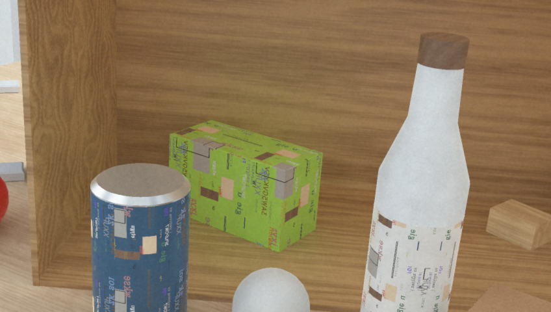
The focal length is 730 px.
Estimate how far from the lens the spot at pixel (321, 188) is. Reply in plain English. 79.5 cm.
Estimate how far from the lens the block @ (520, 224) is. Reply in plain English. 69.4 cm.
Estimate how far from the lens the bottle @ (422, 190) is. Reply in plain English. 46.0 cm.
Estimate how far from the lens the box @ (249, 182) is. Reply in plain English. 65.0 cm.
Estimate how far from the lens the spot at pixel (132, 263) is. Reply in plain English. 47.4 cm.
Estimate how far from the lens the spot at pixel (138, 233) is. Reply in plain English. 46.7 cm.
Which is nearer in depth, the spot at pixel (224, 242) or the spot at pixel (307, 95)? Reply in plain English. The nearer one is the spot at pixel (224, 242).
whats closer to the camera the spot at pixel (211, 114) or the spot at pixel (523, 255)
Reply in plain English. Closer: the spot at pixel (523, 255)
